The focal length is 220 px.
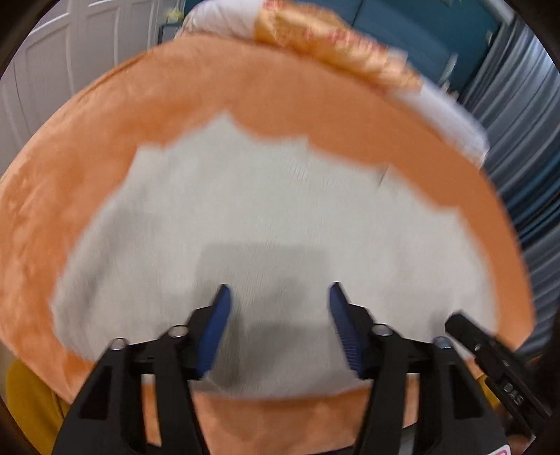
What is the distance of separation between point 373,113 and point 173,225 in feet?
1.759

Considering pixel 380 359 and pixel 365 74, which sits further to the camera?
pixel 365 74

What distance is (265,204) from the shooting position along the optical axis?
0.211m

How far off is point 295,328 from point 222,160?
187mm

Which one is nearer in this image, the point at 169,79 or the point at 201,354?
the point at 201,354

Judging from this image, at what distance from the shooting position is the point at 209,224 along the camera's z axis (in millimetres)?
185

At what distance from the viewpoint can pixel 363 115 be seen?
0.426 metres

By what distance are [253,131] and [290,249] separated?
18.1cm

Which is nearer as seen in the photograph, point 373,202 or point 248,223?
point 248,223

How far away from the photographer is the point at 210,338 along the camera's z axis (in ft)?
0.268

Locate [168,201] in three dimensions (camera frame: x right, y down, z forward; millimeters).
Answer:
(-106, -32, 183)

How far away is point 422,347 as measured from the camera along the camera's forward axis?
0.227 feet

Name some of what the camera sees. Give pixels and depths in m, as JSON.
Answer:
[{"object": "orange bed", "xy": [105, 140], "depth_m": 0.196}, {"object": "cream sweater", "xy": [280, 217], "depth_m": 0.208}]

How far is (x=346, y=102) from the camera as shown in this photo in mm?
441

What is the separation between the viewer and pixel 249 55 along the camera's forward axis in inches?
19.08

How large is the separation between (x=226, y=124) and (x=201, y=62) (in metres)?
0.328

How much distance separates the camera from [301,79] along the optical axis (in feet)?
1.481

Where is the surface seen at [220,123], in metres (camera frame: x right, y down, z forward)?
(-0.084, -0.154, 0.261)
